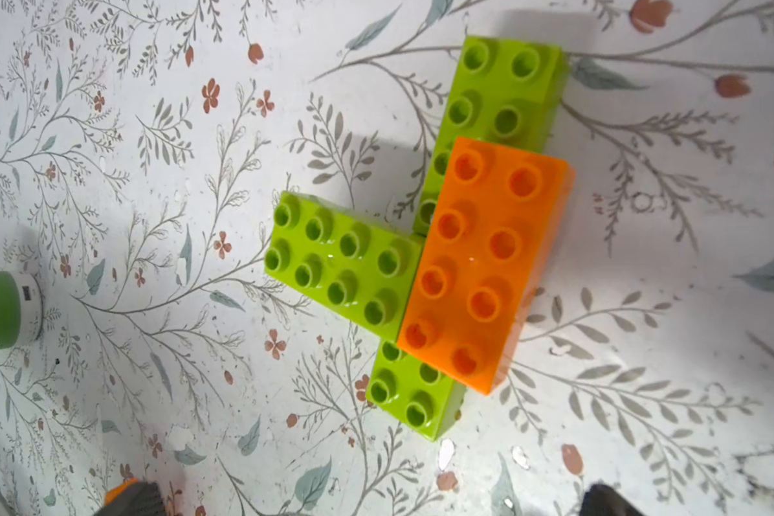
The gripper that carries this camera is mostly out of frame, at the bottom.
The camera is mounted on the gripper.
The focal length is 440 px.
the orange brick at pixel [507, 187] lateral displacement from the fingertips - right by 3.5 centimeters
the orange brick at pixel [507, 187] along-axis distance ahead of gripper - 5.0 centimeters
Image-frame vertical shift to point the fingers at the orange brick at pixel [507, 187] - up
